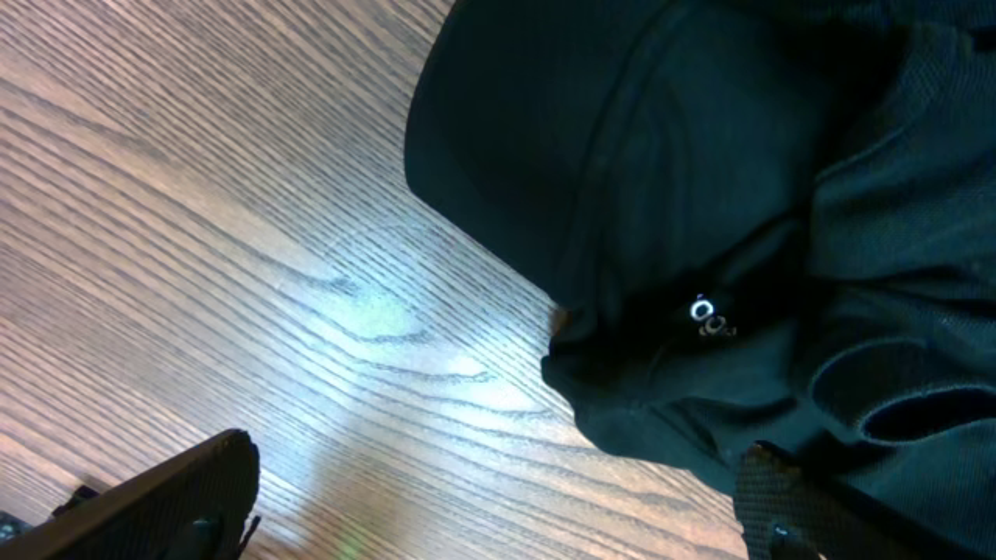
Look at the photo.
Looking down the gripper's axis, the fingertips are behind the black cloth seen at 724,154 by 0.094 metres.
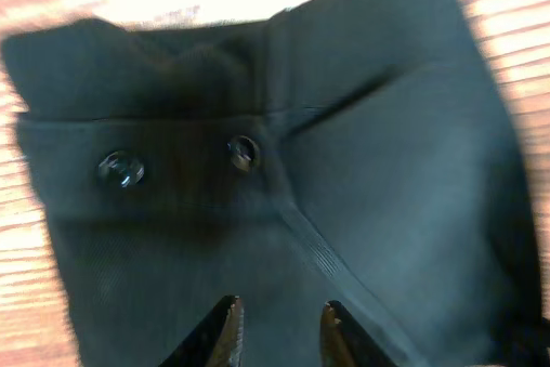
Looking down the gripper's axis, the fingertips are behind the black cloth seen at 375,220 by 0.087 metres.
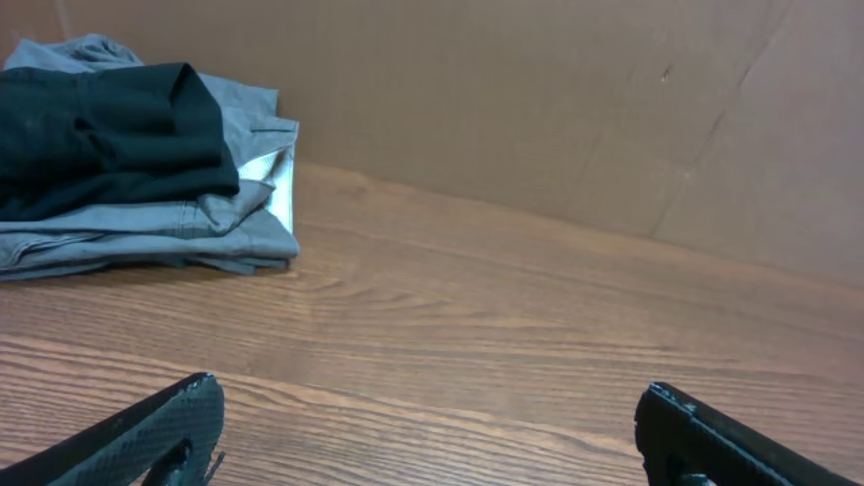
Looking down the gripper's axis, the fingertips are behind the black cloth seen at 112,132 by 0.264 metres.
